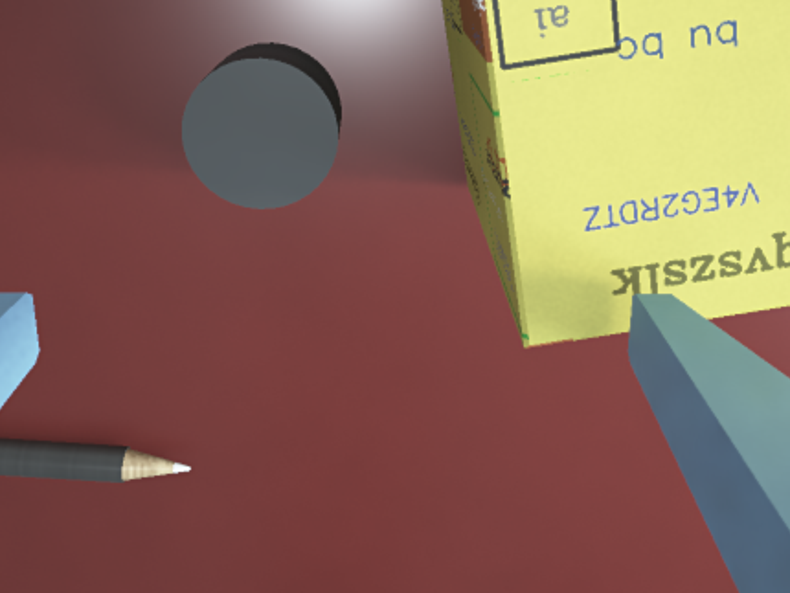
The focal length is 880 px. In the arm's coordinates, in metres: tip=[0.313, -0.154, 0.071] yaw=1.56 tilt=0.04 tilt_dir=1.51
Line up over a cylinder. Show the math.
Cylinder: at (263, 125)
Going straight down, the gripper lands at: (348, 166)
Error right in the image ≈ -0.017 m
Error up in the image ≈ 0.016 m
Image right, in the arm's axes = (cos(yaw), sin(yaw)) = (cos(1.56), sin(1.56)) = (0.011, 1.000)
Image up, in the arm's axes = (-sin(yaw), cos(yaw)) = (-1.000, 0.011)
Move = error right × image right + error up × image up = -0.017 × (0.011, 1.000) + 0.016 × (-1.000, 0.011) = (-0.016, -0.017) m
Target = tip + move = (0.313, -0.154) + (-0.016, -0.017) = (0.297, -0.171) m
Distance to move = √((-0.016)² + (-0.017)²) = 0.023 m
Already lined up (within 0.02 m)? 0.023 ≥ 0.02, so no
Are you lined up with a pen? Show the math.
Pen: at (61, 461)
Going straight down, the gripper lands at: (348, 166)
Error right in the image ≈ -0.071 m
Error up in the image ≈ -0.074 m
Image right, in the arm's axes = (cos(yaw), sin(yaw)) = (cos(1.56), sin(1.56)) = (0.011, 1.000)
Image up, in the arm's axes = (-sin(yaw), cos(yaw)) = (-1.000, 0.011)
Move = error right × image right + error up × image up = -0.071 × (0.011, 1.000) + (-0.074) × (-1.000, 0.011) = (0.073, -0.072) m
Target = tip + move = (0.313, -0.154) + (0.073, -0.072) = (0.386, -0.226) m
Distance to move = √(0.073² + (-0.072)²) = 0.103 m
Lined up (within 0.02 m)? 0.103 ≥ 0.02, so no
